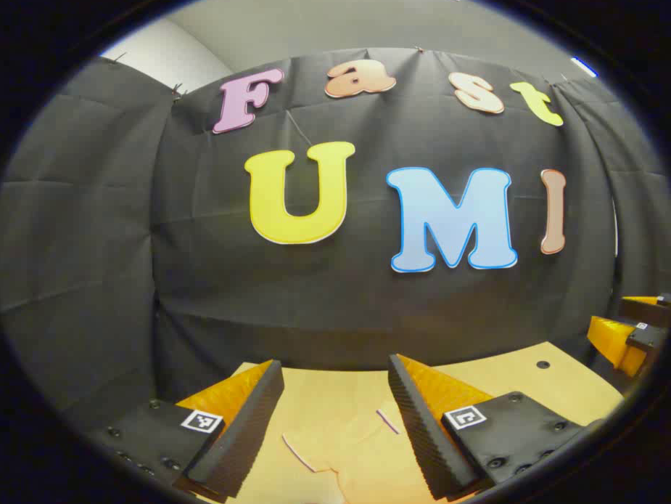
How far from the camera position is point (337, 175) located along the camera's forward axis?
0.730 m

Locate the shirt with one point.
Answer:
[371, 444]

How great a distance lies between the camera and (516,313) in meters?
0.603

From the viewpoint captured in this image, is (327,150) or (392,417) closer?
(392,417)

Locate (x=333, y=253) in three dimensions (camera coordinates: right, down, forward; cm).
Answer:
(-0.7, 0.6, 72.9)

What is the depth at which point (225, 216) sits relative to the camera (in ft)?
2.599

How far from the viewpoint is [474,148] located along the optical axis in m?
0.627

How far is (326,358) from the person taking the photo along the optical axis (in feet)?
2.403

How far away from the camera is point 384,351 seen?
2.319 ft

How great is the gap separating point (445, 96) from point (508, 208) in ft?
1.808

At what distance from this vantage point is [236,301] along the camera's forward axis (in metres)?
0.771

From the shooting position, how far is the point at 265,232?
2.487 ft

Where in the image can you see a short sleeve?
(309, 448)

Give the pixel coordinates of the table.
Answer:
[566, 386]

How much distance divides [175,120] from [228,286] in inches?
43.15

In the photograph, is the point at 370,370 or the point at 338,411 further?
the point at 370,370

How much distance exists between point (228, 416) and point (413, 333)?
726mm

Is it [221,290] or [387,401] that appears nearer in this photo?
[387,401]

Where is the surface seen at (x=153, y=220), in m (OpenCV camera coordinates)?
(-0.860, -0.176, 0.839)

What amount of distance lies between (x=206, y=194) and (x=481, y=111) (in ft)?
3.809
